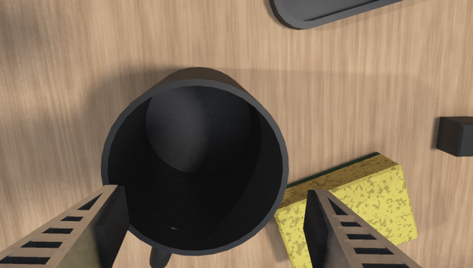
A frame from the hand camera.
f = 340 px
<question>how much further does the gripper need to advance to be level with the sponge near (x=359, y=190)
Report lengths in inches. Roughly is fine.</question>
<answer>5 inches.</answer>
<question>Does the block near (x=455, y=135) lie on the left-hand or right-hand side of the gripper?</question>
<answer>Right.</answer>
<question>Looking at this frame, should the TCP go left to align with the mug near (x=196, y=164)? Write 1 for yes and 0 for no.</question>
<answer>1</answer>
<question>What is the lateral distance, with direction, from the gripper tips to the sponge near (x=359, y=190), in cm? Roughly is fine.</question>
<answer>10 centimetres right.</answer>
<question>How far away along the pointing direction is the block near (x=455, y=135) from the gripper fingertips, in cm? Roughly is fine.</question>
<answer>16 centimetres.</answer>
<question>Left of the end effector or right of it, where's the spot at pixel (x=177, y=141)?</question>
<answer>Left.</answer>
